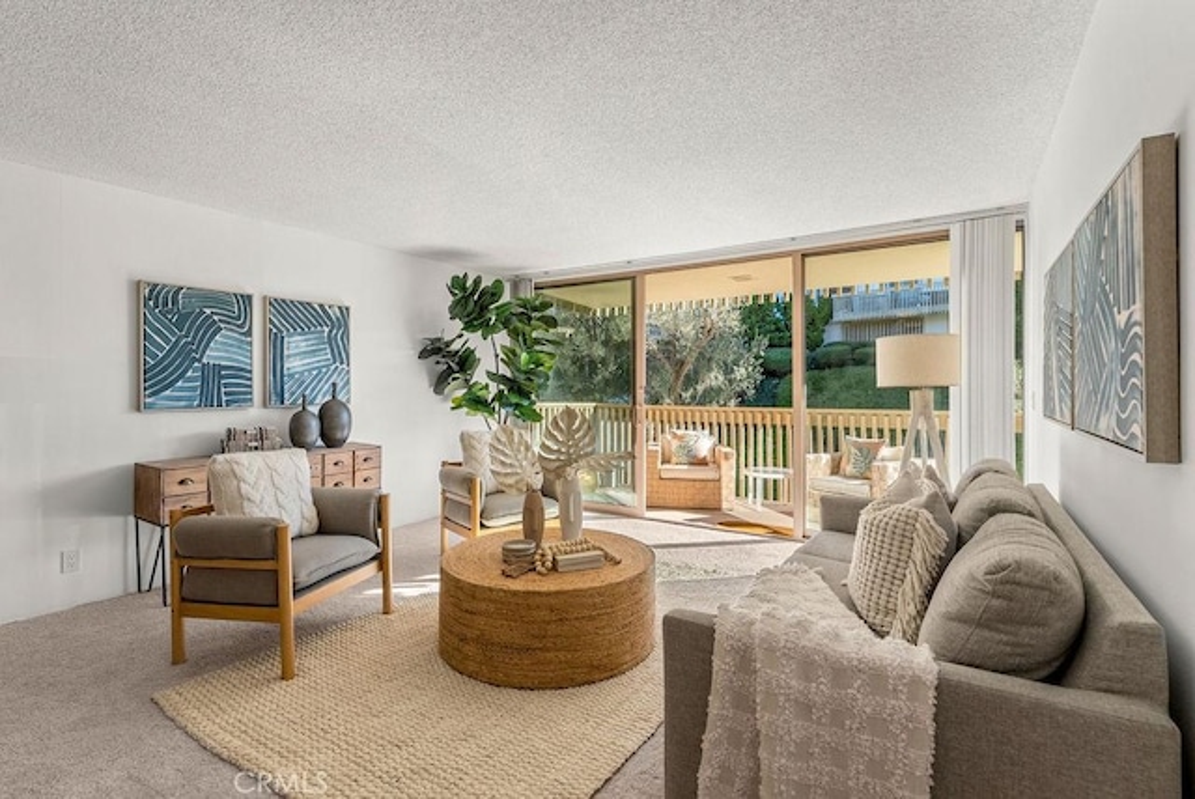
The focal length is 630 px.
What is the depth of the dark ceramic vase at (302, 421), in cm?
426.2
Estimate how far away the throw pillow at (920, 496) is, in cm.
202.1
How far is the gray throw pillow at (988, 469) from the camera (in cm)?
282.0
